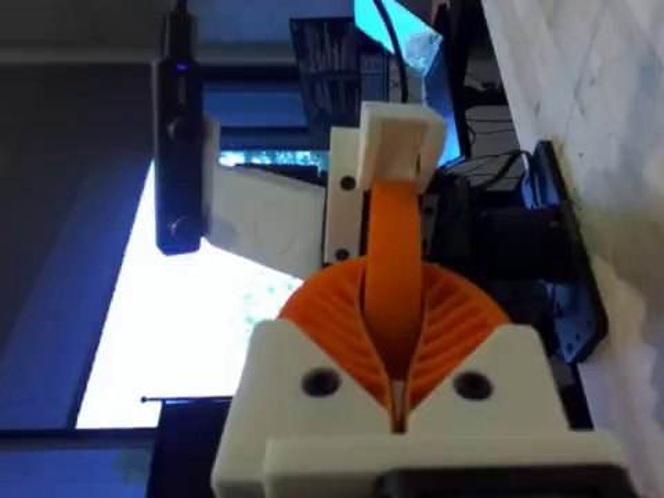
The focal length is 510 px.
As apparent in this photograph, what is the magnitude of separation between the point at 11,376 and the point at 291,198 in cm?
290.1

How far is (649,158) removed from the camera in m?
0.29

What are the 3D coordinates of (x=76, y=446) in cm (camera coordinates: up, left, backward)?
(-90.6, 116.3, -246.2)

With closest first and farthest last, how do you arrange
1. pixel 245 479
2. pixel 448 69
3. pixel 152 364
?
1. pixel 245 479
2. pixel 448 69
3. pixel 152 364

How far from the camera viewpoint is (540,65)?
18.76 inches

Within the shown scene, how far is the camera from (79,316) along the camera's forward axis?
9.171ft

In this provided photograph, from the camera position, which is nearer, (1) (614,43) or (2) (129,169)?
(1) (614,43)

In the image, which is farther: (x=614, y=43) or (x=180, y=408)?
(x=180, y=408)

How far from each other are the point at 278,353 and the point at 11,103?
13.304ft

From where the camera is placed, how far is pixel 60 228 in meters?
3.06

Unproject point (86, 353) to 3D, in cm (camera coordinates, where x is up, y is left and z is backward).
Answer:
(-52.7, 122.9, -269.6)

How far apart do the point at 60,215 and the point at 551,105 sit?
318.2cm

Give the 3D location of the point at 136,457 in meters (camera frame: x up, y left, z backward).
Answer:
(-0.949, 0.884, -2.417)

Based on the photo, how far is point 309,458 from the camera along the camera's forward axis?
0.10m

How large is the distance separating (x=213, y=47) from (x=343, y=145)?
11.784 ft

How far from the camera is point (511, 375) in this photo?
0.13 metres

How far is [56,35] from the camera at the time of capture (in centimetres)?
343.3

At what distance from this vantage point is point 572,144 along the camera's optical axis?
16.00 inches

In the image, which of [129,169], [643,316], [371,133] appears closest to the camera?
[371,133]

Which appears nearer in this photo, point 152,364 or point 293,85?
point 152,364

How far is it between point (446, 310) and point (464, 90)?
1009 mm

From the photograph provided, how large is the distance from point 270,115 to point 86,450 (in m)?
2.24

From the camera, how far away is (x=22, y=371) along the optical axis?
8.784 feet
